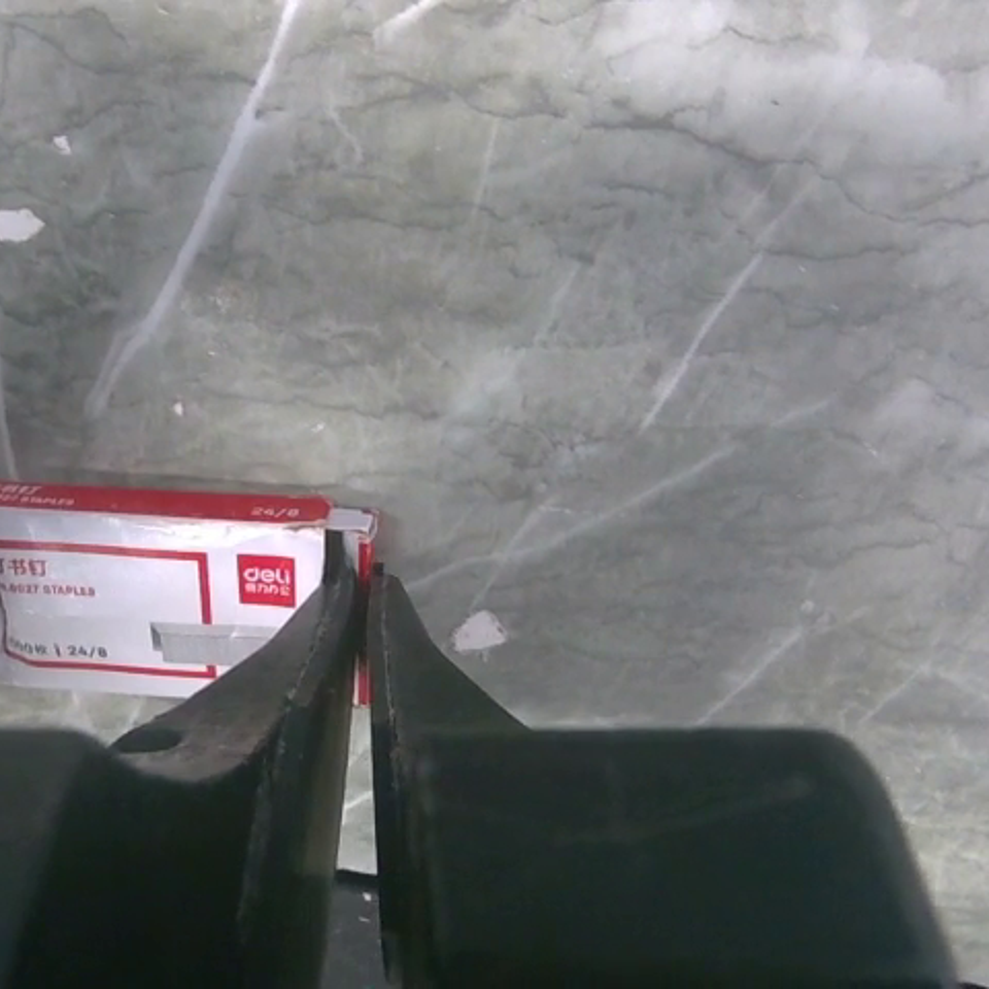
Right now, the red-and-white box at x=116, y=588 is 0.044 m from the gripper tips.
